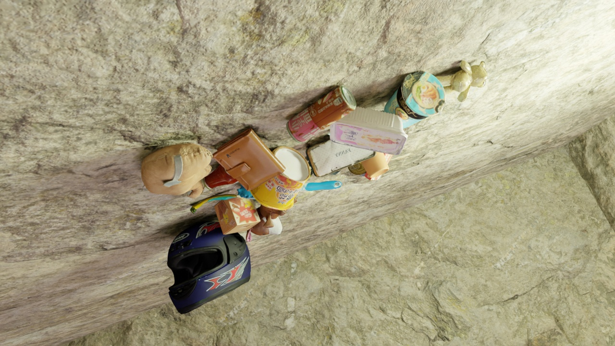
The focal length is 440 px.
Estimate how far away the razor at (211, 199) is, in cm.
124.3
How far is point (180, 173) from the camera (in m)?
0.87
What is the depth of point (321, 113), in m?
0.89
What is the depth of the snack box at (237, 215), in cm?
133.4
